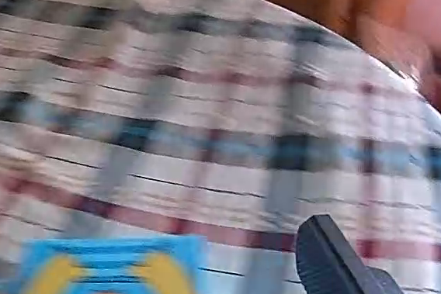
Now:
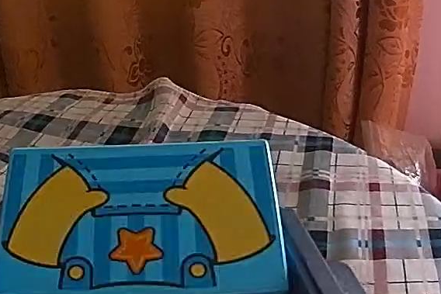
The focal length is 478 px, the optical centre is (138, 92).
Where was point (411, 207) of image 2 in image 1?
[408, 118]
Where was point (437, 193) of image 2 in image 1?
[436, 105]
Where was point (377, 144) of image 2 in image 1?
[373, 42]
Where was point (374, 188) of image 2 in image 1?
[368, 91]
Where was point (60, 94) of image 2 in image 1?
out of view
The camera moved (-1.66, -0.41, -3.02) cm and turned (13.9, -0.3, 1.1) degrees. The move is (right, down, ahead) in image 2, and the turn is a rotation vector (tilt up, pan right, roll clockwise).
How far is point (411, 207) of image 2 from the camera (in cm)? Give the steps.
In image 1: (408, 118)
Lens distortion: too large to triangulate
Depth ~ 24.8 cm
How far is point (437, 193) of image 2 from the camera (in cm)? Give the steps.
In image 1: (436, 105)
Lens distortion: too large to triangulate
Depth ~ 60.7 cm
